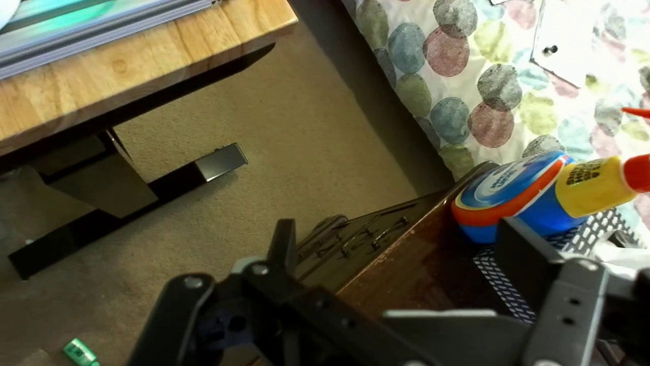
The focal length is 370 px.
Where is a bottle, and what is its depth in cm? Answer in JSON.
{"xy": [549, 189], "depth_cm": 36.0}
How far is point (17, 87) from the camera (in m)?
0.346
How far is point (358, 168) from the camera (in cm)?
127.8
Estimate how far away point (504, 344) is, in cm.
8.6
